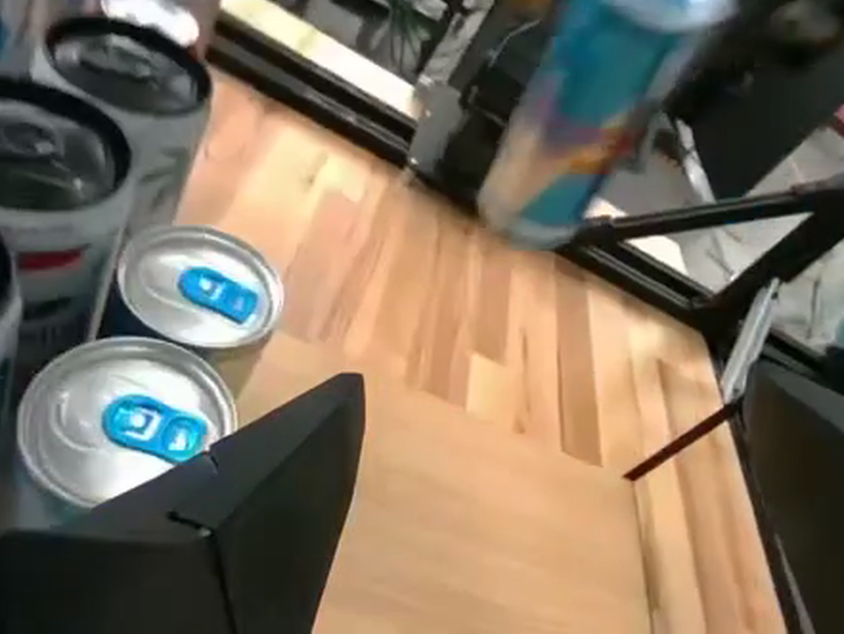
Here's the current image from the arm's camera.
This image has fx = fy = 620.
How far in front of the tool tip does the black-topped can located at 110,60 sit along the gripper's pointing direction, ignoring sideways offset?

137 mm

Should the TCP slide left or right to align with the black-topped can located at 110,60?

left

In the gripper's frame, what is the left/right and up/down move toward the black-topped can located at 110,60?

left 144 mm, up 59 mm

